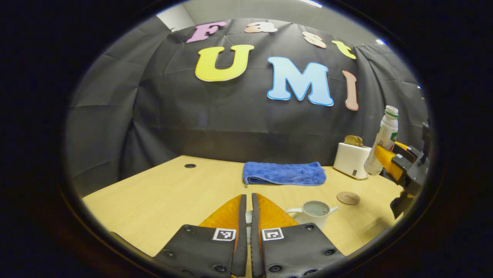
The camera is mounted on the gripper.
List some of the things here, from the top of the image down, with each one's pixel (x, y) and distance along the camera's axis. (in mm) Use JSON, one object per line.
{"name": "yellow letter", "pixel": [205, 70], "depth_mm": 581}
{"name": "blue letter", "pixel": [314, 74], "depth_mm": 577}
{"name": "blue towel", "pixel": [312, 174], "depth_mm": 481}
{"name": "white mug", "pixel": [317, 212], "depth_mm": 205}

